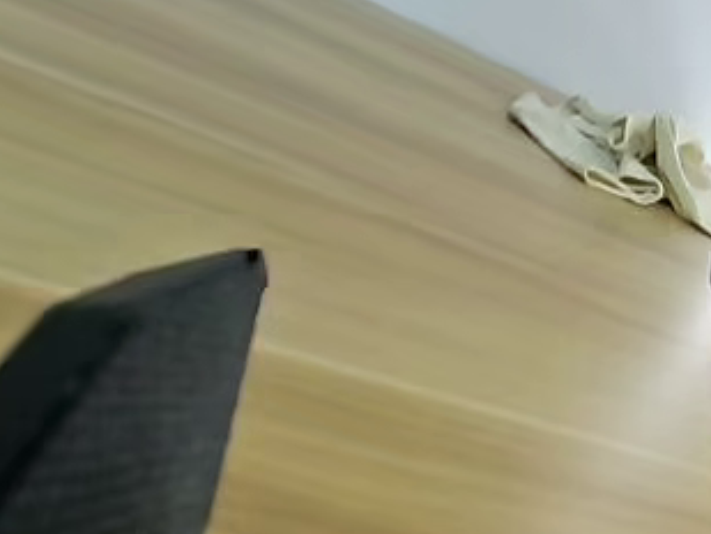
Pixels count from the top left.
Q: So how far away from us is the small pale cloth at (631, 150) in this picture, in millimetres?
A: around 553 mm
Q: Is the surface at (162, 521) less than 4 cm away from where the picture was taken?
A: no
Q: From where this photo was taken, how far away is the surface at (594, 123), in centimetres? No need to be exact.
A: around 60 cm
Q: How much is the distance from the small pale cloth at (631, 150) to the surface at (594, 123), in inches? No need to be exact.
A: around 2 in
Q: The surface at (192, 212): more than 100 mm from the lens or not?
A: yes
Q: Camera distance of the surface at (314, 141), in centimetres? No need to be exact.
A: around 33 cm
